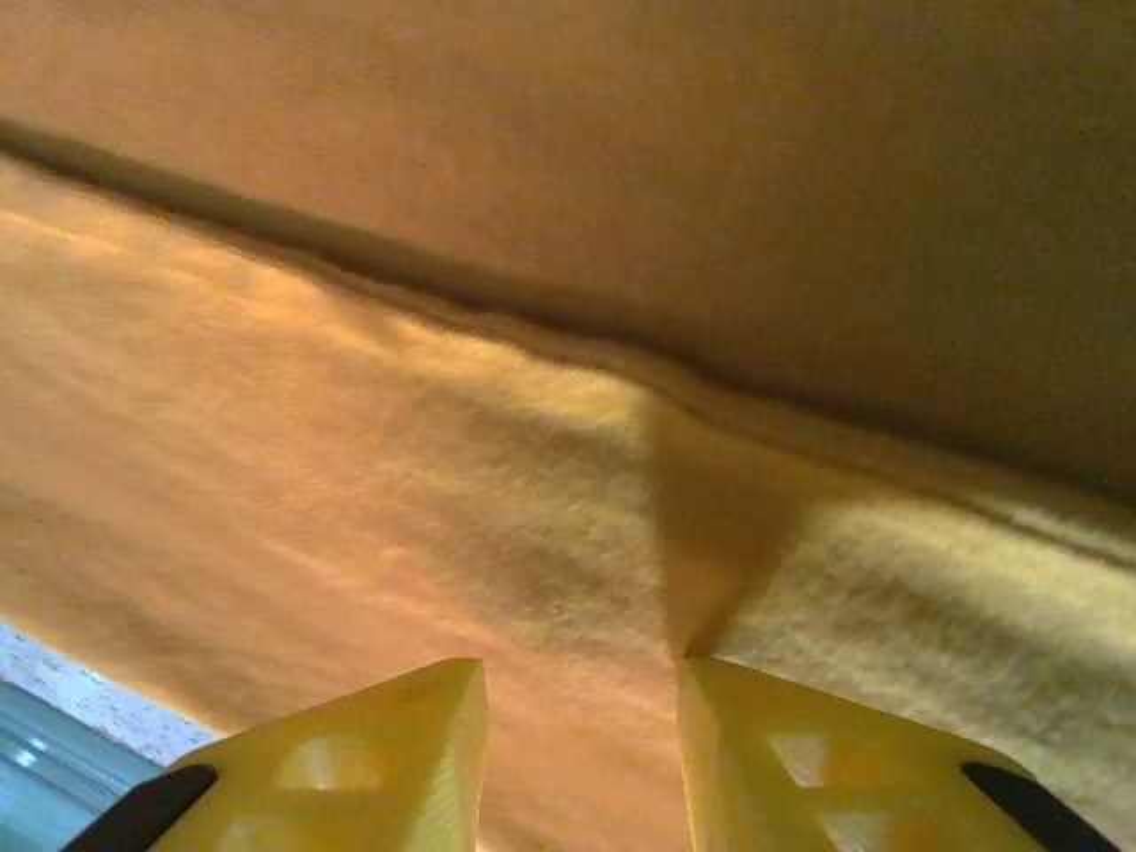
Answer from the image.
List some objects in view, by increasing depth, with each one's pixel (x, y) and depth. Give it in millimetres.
- orange cloth: [242, 485], 110 mm
- teal plastic object: [57, 773], 257 mm

